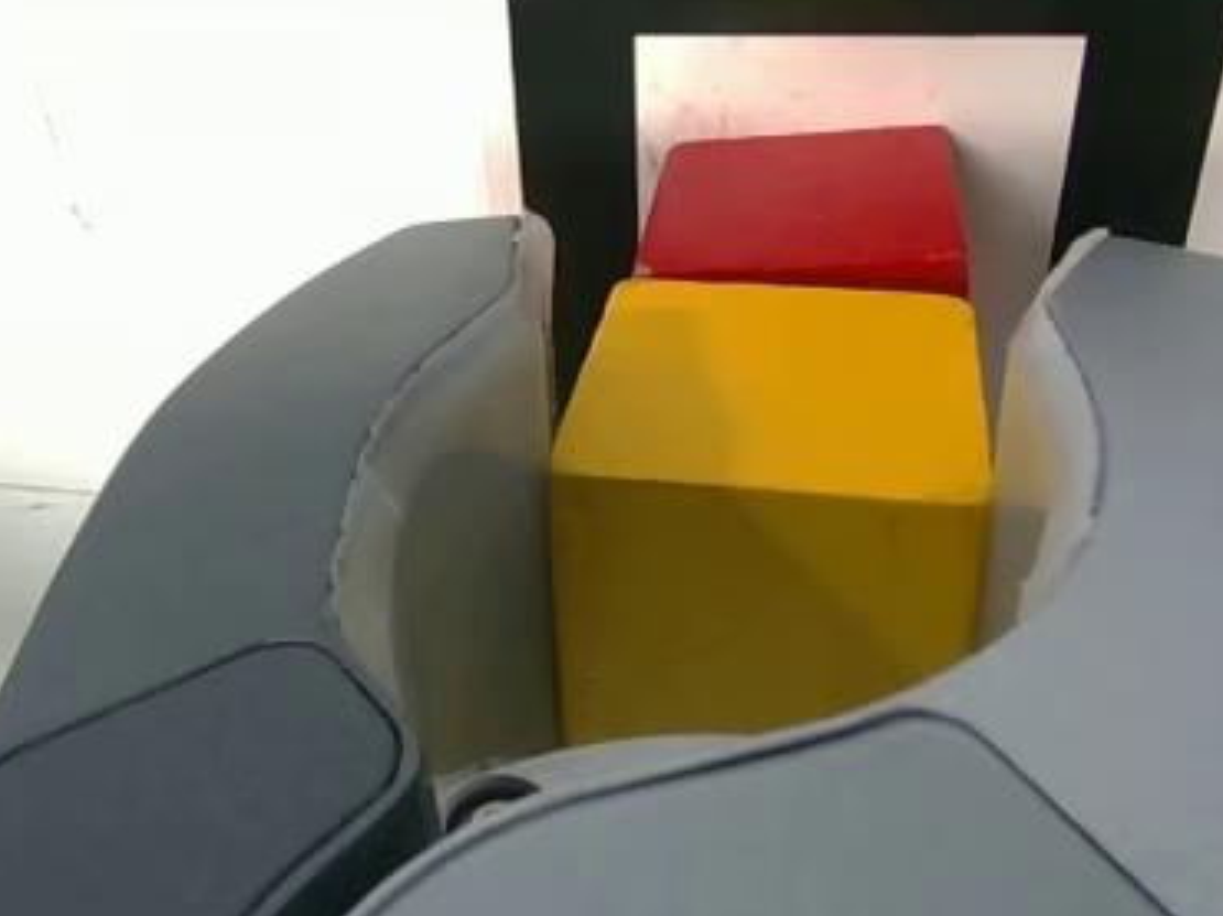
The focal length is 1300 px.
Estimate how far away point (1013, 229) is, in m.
0.19
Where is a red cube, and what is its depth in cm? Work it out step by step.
Pixel: (804, 206)
Opposite edges: (660, 192), (960, 214)
Apparent span = sqrt((960 - 660)^2 + (214 - 192)^2) = 301 px
Physical span: about 3.9 cm
Distance = focal length * physical span / apparent span = 1300 * 3.9 / 301 = 16.8 cm
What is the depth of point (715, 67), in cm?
18.4
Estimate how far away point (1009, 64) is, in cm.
17.7
